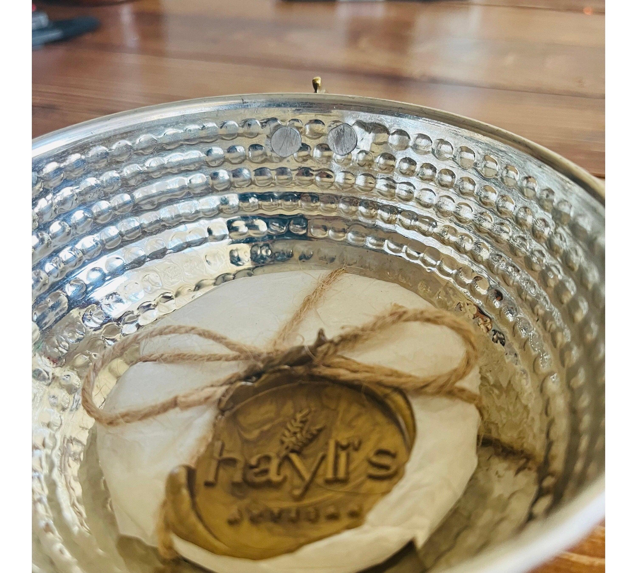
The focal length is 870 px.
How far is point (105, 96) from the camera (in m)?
0.24
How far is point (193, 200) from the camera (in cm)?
18.5
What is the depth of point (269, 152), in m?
0.18
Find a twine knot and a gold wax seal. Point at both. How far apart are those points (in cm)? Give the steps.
Twine knot: pixel (292, 358), depth ≈ 16.5 cm
Gold wax seal: pixel (290, 466), depth ≈ 14.9 cm
Offset in the image plane ≈ 1.7 cm
Depth offset = 16.5 - 14.9 = 1.6 cm
Distance = √(offset in the image plane² + depth offset²) = √(1.7² + 1.6²) = 2.3 cm
